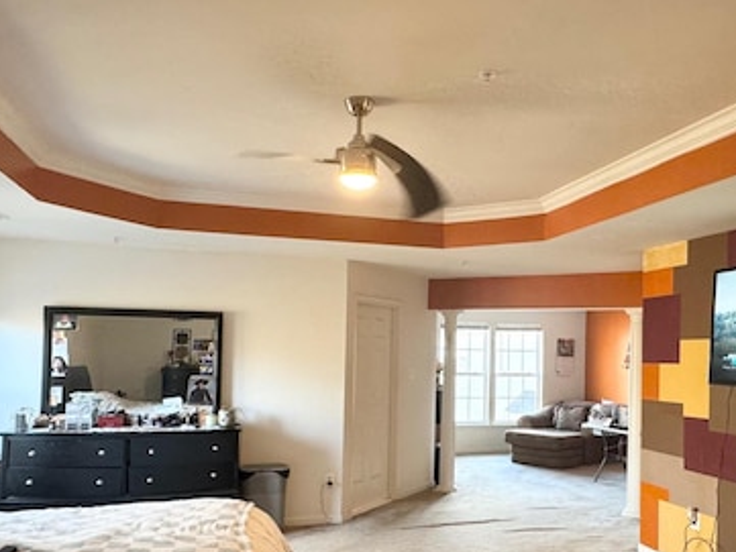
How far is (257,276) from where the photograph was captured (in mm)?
5685

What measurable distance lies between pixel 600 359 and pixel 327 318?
556 cm

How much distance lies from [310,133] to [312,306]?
251 centimetres

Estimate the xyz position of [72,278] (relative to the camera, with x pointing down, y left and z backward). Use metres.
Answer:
(0.04, 2.33, -5.47)

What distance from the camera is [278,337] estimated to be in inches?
222

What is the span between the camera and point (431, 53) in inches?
97.9

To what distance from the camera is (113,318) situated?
5.47 m

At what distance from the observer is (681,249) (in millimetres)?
4484

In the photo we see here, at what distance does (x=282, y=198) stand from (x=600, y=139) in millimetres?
2301

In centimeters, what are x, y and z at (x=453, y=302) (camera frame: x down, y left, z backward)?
(29, -91, -679)

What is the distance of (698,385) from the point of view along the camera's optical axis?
4214mm

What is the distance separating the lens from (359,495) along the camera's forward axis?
5.89 metres

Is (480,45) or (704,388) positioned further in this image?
(704,388)

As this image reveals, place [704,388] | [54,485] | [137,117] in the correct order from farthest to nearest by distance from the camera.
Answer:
[54,485]
[704,388]
[137,117]

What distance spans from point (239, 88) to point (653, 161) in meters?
2.10

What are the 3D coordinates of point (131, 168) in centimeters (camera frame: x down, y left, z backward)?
(-63, 141, -418)

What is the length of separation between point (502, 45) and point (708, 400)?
9.66 feet

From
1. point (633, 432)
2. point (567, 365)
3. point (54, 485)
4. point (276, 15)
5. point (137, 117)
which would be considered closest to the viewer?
point (276, 15)

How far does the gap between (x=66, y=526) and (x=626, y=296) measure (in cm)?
498

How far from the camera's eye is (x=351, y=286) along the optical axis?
5.77 m

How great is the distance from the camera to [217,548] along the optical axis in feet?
7.68

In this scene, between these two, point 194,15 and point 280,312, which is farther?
point 280,312

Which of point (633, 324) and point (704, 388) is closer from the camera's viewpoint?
point (704, 388)
